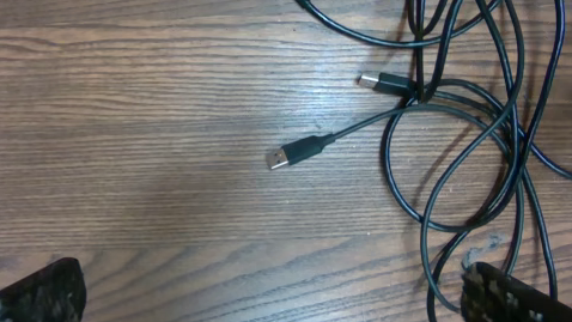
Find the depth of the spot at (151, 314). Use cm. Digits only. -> 28.2
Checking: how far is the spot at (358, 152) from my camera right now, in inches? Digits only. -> 11.2
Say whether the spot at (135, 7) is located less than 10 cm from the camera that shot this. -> No
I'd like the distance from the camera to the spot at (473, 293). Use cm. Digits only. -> 9.5
